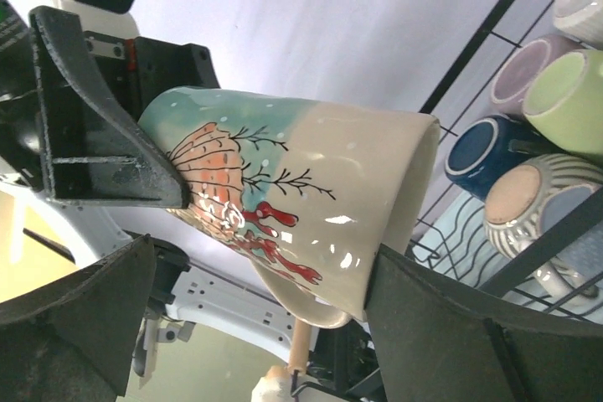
<question>Should a stitched panorama frame go on the left or right edge to reveal more space on the side of the gripper opposite the cup? Format: JSON</question>
<answer>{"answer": "left"}</answer>
<question>If you had to nudge the cup out of the gripper's reach, which direction, left or right, in the camera frame would you nudge it? Format: JSON</question>
<answer>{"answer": "right"}</answer>
<question>If the robot must leave behind whichever item appears nearer the top of the photo, which of the cup or the mug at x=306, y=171 does it take? Format: JSON</question>
<answer>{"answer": "the mug"}</answer>
